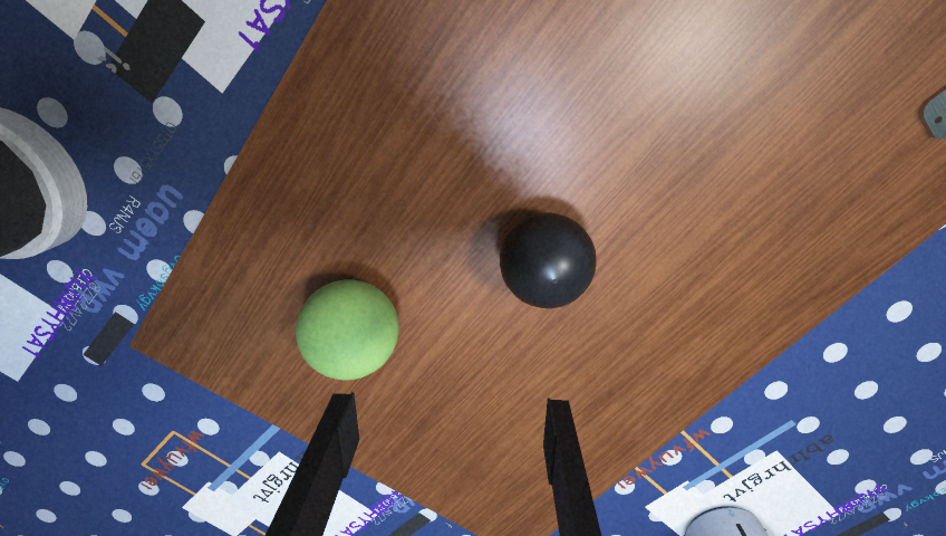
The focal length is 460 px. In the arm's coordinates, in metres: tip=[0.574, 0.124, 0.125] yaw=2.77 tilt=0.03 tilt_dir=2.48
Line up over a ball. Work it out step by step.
Ball: at (548, 260)
Spot straight below the gripper: (462, 246)
Offset right in the image ≈ 0.047 m
Offset up in the image ≈ 0.014 m (as if seen from straight overhead; perspective puts the point's pixel below the landing spot)
Image right, in the arm's axes = (cos(yaw), sin(yaw)) = (cos(2.77), sin(2.77)) = (-0.932, 0.363)
Image up, in the arm's axes = (-sin(yaw), cos(yaw)) = (-0.363, -0.932)
Move = offset right × image right + offset up × image up = 0.047 × (-0.932, 0.363) + 0.014 × (-0.363, -0.932) = (-0.049, 0.004) m
Goal = tip + move = (0.574, 0.124) + (-0.049, 0.004) = (0.525, 0.128) m
Length of the move = √((-0.049)² + 0.004²) = 0.049 m
Lined up before the move (within 0.02 m)? 0.049 ≥ 0.02, so no
